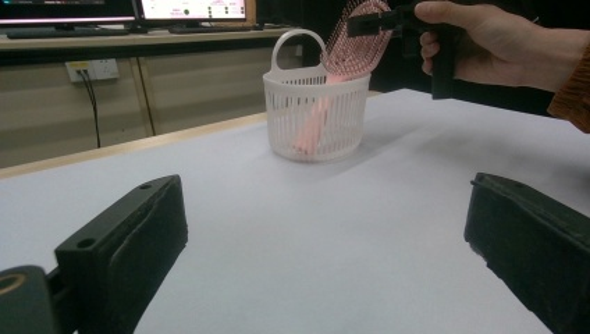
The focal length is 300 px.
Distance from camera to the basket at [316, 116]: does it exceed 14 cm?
Yes.

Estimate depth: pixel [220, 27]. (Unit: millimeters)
1709 mm.

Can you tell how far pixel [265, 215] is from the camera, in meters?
0.270 m.

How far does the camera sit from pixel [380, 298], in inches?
7.6 in.

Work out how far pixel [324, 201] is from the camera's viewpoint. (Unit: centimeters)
29.0 cm.

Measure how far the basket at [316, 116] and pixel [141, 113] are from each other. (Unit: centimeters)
127.5 cm.

